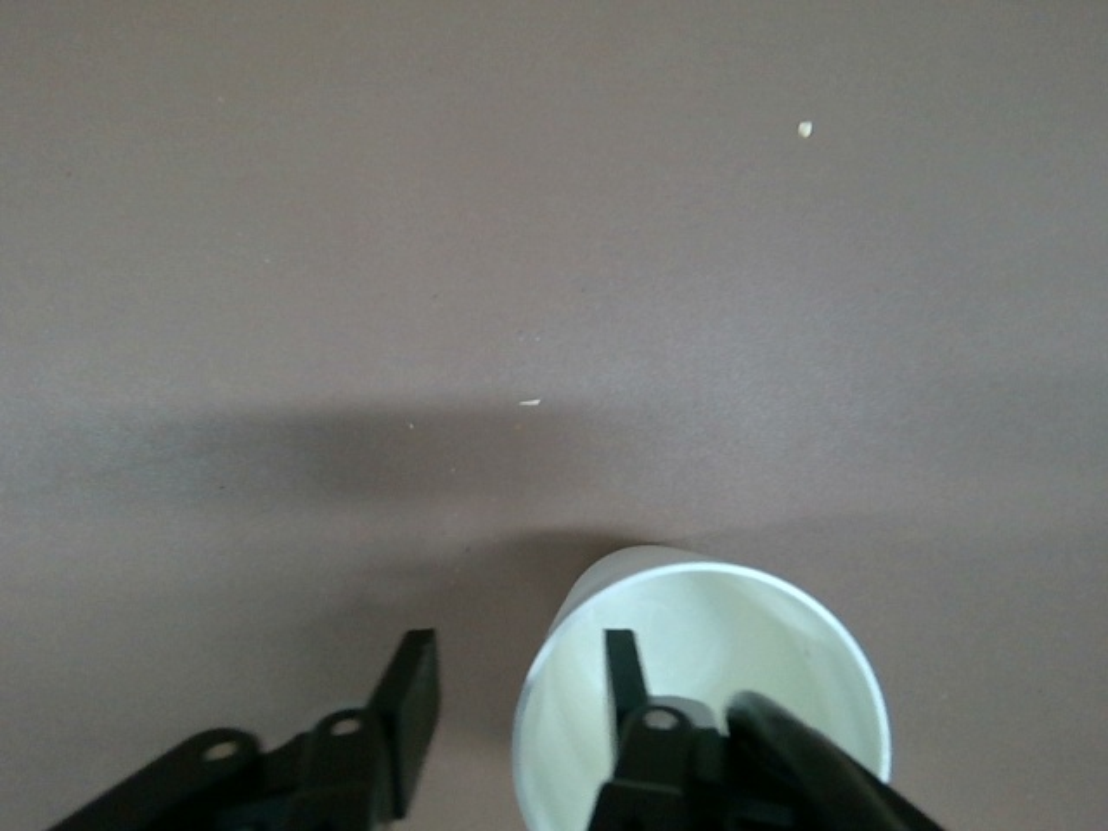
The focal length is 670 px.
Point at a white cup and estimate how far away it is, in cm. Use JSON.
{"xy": [724, 631], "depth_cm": 19.4}
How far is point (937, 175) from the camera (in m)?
0.217
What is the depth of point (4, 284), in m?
0.217
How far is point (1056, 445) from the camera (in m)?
0.215
